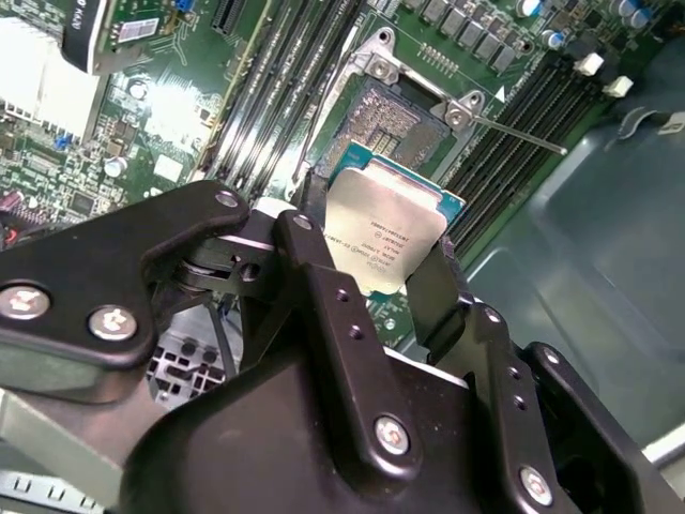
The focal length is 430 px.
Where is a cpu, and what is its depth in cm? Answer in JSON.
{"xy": [387, 239], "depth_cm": 14.9}
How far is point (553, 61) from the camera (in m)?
0.20
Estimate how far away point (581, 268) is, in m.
0.19
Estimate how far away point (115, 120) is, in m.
0.22
